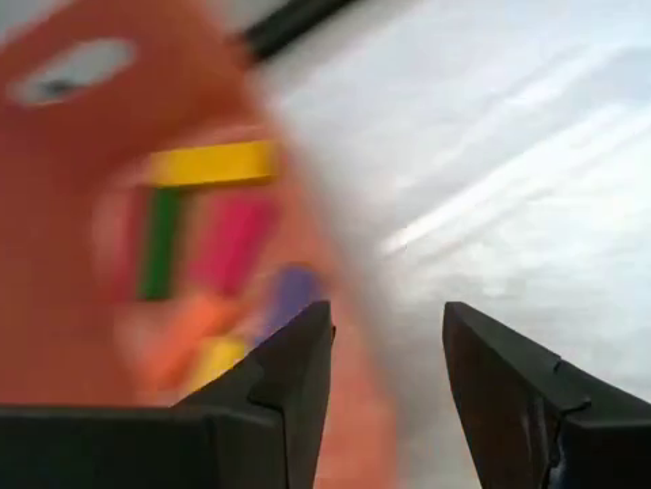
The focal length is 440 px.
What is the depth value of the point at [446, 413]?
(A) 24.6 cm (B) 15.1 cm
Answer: (A) 24.6 cm
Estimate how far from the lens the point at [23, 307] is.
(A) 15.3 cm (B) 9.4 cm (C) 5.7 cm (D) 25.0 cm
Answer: (D) 25.0 cm
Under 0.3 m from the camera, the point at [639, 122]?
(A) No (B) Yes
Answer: (B) Yes
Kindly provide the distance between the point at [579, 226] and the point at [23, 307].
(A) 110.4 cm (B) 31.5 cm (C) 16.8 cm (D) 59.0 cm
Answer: (B) 31.5 cm
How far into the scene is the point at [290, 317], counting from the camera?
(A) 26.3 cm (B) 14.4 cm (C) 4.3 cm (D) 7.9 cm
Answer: (A) 26.3 cm
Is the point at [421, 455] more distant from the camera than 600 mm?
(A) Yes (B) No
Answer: (B) No
